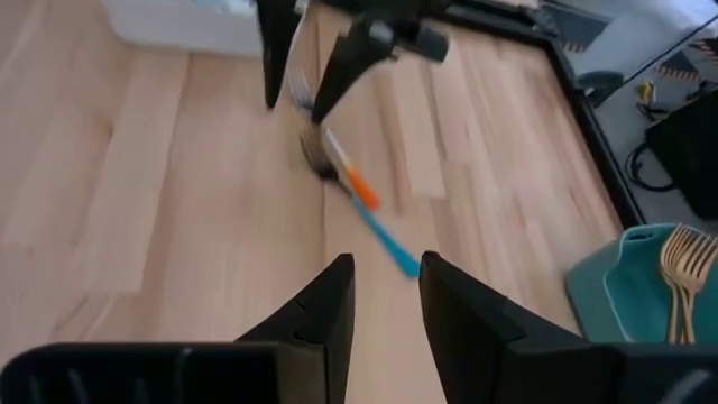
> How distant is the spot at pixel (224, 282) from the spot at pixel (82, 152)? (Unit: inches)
6 in
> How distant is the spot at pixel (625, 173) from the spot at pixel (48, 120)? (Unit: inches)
25 in
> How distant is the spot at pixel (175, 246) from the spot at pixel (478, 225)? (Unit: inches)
11 in
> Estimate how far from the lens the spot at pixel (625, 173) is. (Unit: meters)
0.48 m
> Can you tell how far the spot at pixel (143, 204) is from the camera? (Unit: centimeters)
29 cm
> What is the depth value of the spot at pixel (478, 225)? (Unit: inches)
15 in
